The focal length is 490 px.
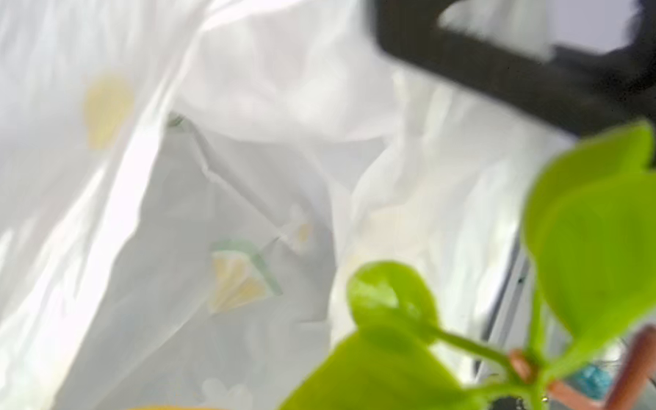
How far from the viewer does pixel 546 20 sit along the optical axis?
0.396ft

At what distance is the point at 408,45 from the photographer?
118mm

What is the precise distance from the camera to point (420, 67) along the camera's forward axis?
0.12 m

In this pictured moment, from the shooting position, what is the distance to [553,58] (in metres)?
0.12

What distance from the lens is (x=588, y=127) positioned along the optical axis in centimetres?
11.9

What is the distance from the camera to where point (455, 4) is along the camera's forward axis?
0.383 ft

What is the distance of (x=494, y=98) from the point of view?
122 mm

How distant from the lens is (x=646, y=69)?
0.12 meters
